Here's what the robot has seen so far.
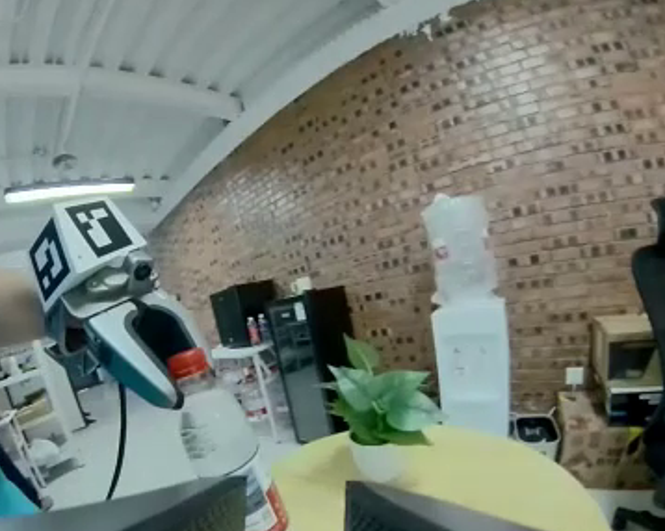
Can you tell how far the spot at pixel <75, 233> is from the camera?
0.17 meters
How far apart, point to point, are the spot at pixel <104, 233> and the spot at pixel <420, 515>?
0.28 meters
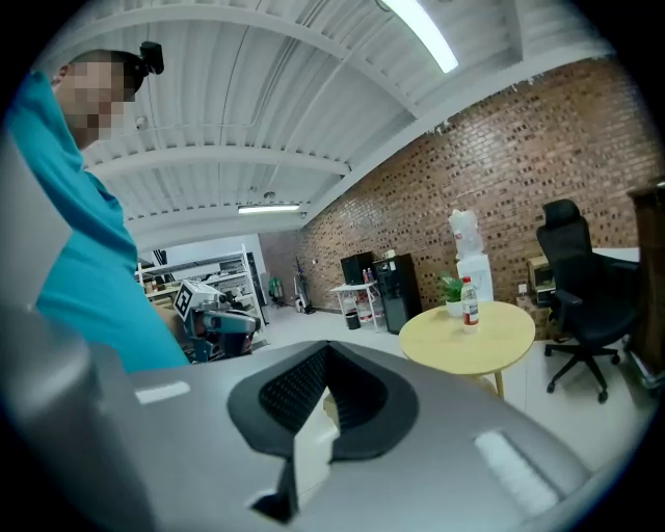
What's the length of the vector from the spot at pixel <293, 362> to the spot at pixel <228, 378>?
0.03 meters
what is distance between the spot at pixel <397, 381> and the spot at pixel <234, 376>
0.08 meters
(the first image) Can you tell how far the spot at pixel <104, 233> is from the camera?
0.20 meters
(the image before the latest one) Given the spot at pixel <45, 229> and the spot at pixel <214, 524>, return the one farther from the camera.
the spot at pixel <45, 229>
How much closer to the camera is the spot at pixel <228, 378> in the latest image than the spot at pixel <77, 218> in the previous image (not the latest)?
0.13 meters
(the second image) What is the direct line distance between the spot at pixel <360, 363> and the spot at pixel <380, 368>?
0.01 meters
